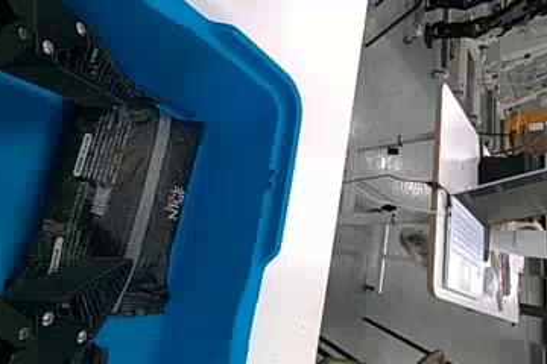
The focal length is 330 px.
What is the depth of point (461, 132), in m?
1.022
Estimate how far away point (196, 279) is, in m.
0.219
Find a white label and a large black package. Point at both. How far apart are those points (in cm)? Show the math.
White label: at (87, 140), depth: about 19.2 cm
Large black package: at (125, 160), depth: about 20.7 cm
Difference in the image plane: about 2.0 cm
Depth difference = 20.7 - 19.2 = 1.5 cm
Straight-line distance = sqrt(difference in the image plane^2 + depth difference^2) = sqrt(2.0^2 + 1.5^2) = 2.5 cm
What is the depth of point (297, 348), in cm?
33.3
